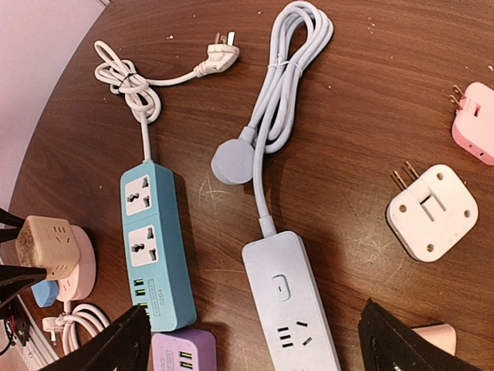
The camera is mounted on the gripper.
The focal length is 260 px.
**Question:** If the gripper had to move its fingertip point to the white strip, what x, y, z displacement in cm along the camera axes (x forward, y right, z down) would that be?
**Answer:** (7.3, 2.5, 3.2)

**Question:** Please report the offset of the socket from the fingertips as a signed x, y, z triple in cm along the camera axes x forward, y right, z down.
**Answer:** (15.8, -19.9, 4.7)

